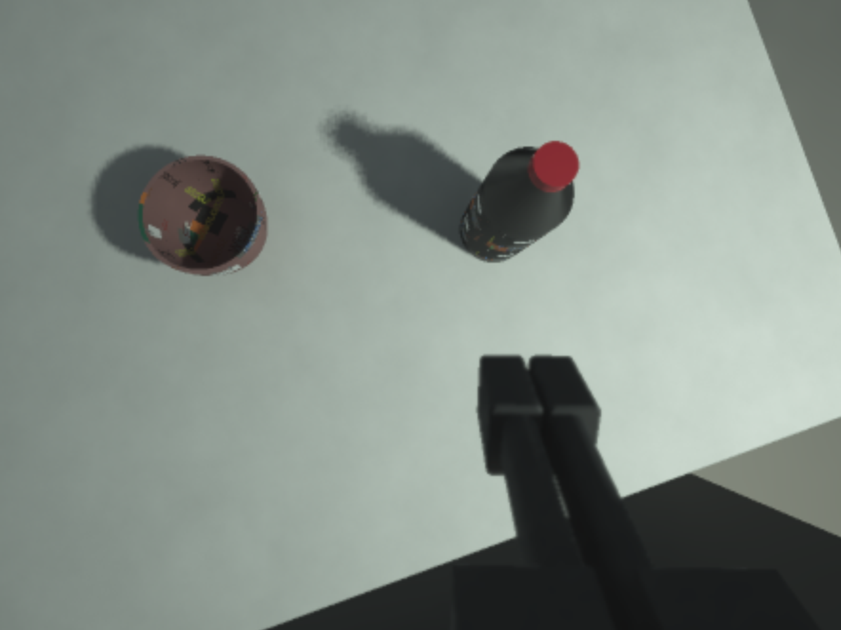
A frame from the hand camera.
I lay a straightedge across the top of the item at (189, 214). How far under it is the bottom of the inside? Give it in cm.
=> 8cm
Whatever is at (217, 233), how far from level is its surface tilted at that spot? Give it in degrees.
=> 0°
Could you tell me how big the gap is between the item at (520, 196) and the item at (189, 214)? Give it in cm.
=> 18cm
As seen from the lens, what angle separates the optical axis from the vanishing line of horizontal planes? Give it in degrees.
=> 85°
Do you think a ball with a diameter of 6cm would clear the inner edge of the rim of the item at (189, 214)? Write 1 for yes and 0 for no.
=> 1
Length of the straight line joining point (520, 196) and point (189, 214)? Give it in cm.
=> 32cm
